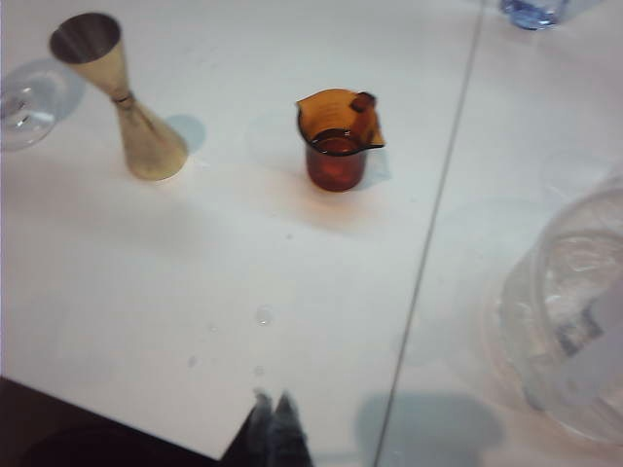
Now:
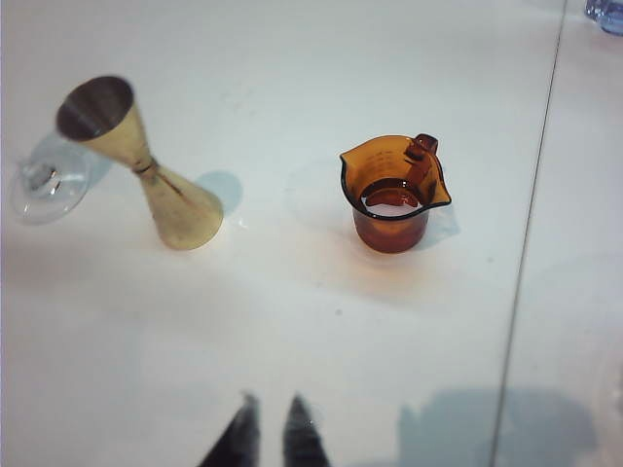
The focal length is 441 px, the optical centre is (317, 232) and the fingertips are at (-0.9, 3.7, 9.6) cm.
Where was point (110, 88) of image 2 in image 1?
[99, 22]
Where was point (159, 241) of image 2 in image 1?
[127, 172]
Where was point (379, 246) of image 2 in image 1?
[325, 184]
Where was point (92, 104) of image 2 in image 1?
[82, 34]
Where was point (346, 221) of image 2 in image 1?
[297, 164]
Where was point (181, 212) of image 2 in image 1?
[152, 144]
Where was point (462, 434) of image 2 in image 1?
[383, 330]
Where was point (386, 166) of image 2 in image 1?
[334, 117]
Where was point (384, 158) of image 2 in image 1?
[332, 109]
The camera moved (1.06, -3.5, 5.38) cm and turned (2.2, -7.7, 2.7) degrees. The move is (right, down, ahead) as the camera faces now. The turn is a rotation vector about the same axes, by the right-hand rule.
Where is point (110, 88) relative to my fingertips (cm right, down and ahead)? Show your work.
In image 1: (99, 22)
Lens distortion: small
Corrected for the turn = (99, 22) rotated by (-2.2, 7.7, -2.7) degrees = (163, 62)
Parallax in x = 163 - 110 = 53 px
Pixels from centre = 163 - 317 = -154 px
Depth = (focal length × move right - pixels from centre × move ahead) / parallax = (441 × 1.06 - (-154) × 5.38) / 53 = (467.46 - (-828.52)) / 53 = 1295.98 / 53 = 24.5 cm
Right of the camera = (x - centre x) × depth / focal length = (110 - 317) × 24.5 / 441 = -11.5 cm
Down from the camera = (y - centre y) × depth / focal length = (88 - 232) × 24.5 / 441 = -8.0 cm
From the fingertips = (right, down, depth) - fingertips = (-11.5, -8.0, 24.5) - (-0.9, 3.7, 9.6) = (-10.6, -11.7, 14.9) cm
Would the fingertips close on that exact spot? no
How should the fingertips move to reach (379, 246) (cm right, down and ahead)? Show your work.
In image 1: (325, 184)
Lens distortion: small
Corrected for the turn = (325, 184) rotated by (-2.2, 7.7, -2.7) degrees = (383, 199)
Parallax in y = 199 - 246 = -47 px
Pixels from centre = 199 - 232 = -33 px
Depth = (focal length × move down - pixels from centre × move ahead) / parallax = (441 × (-3.5) - (-33) × 5.38) / (-47) = (-1543.5 - (-177.54)) / (-47) = -1365.96 / (-47) = 29.1 cm
Right of the camera = (x - centre x) × depth / focal length = (379 - 317) × 29.1 / 441 = 4.1 cm
Down from the camera = (y - centre y) × depth / focal length = (246 - 232) × 29.1 / 441 = 0.9 cm
From the fingertips = (right, down, depth) - fingertips = (4.1, 0.9, 29.1) - (-0.9, 3.7, 9.6) = (5.0, -2.8, 19.5) cm
Would the fingertips close on that exact spot? no
